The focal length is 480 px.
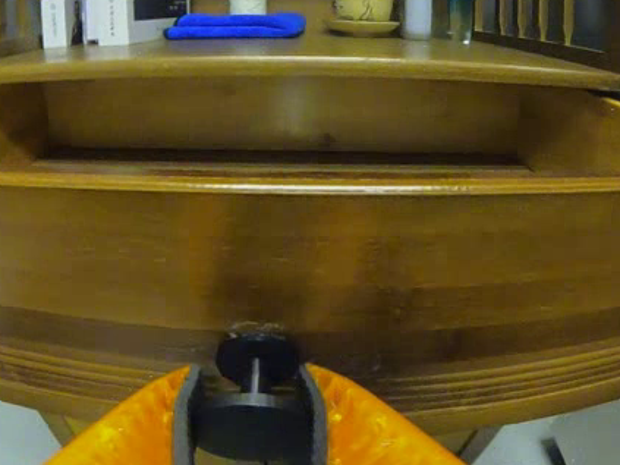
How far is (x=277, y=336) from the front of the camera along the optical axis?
154 mm

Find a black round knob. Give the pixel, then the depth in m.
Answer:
(254, 411), 0.123 m

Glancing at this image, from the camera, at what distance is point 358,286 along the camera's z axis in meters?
0.147

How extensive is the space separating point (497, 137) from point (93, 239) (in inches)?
16.49

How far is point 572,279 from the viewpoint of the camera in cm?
15.1

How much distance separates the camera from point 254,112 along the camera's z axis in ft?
1.407

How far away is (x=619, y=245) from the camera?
0.478 ft

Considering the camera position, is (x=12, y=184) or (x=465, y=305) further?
(x=465, y=305)

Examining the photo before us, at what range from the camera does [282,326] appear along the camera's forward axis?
0.155 meters

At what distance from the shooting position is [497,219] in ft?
0.447

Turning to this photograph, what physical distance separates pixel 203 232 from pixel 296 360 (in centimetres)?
6.0

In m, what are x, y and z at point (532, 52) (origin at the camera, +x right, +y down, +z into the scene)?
(0.233, -0.198, 0.418)

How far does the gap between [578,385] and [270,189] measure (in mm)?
174

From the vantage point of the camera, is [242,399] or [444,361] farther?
[444,361]

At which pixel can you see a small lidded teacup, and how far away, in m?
(362, 3), 0.455 m

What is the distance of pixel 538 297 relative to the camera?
15.4cm

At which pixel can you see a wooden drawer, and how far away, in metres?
(280, 272), 0.143 metres

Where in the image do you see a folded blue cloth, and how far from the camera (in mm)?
(236, 25), 442 mm

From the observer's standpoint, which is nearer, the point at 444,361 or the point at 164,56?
the point at 444,361

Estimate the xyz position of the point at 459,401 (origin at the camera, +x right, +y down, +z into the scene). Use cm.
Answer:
(6.3, 8.0, 18.1)

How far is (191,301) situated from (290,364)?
1.60 inches
